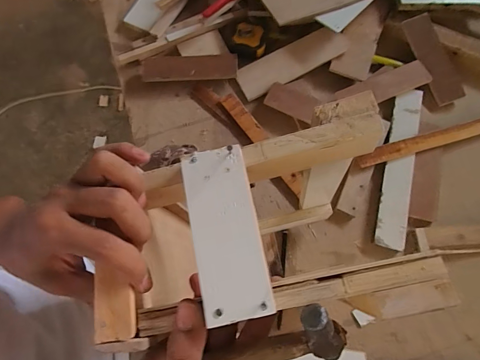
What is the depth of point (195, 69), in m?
0.692
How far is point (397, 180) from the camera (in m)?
0.622
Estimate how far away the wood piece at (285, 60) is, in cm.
69.7
